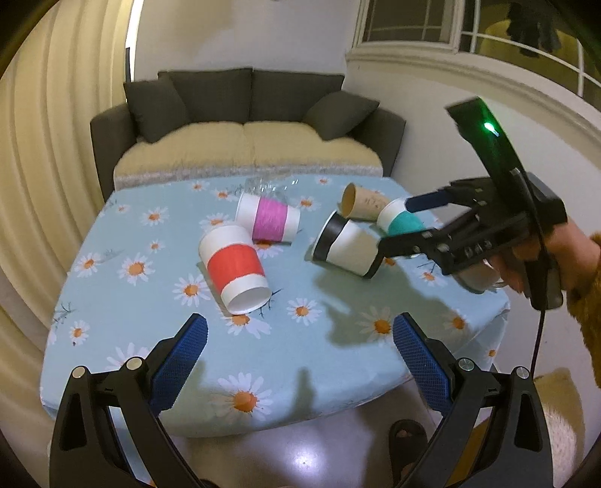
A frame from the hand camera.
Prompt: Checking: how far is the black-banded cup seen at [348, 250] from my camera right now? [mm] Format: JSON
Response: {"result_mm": 302}

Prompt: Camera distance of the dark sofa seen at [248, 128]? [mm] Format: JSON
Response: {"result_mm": 996}

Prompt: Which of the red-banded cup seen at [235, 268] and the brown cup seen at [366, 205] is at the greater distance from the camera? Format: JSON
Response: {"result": "brown cup"}

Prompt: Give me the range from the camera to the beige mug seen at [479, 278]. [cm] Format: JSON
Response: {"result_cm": 30.8}

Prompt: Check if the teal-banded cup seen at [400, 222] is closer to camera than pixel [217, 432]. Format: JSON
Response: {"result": false}

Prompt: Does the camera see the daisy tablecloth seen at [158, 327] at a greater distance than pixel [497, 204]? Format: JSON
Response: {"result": true}

